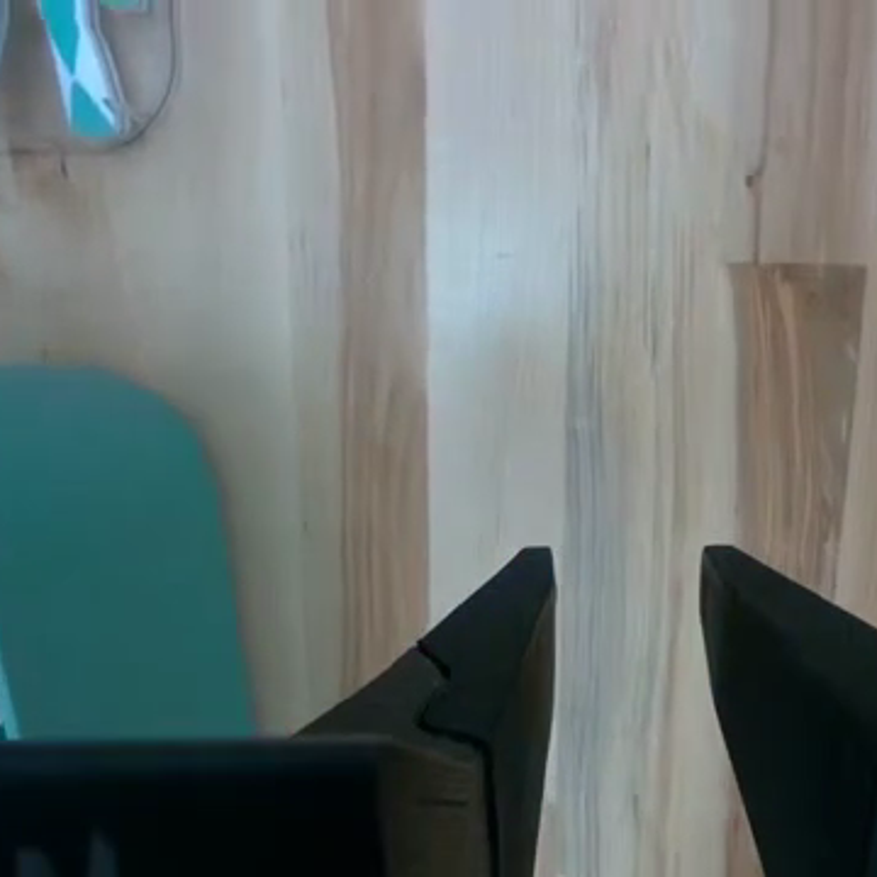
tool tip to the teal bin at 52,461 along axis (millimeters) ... 64
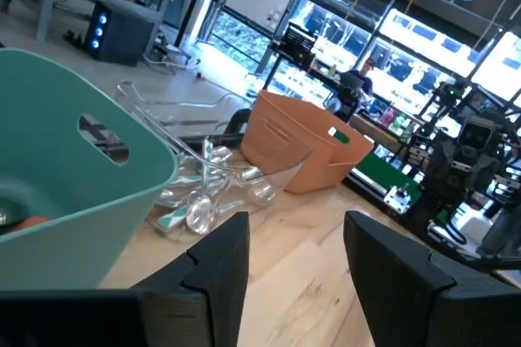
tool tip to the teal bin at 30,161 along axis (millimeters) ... 169
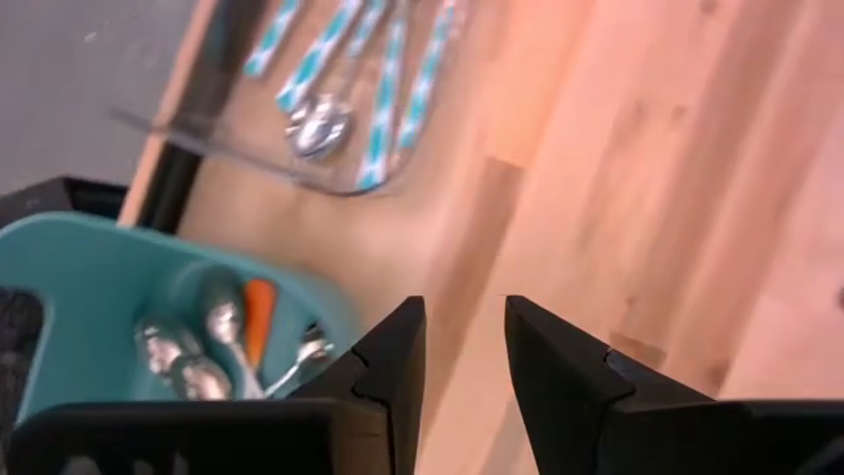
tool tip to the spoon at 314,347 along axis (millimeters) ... 155
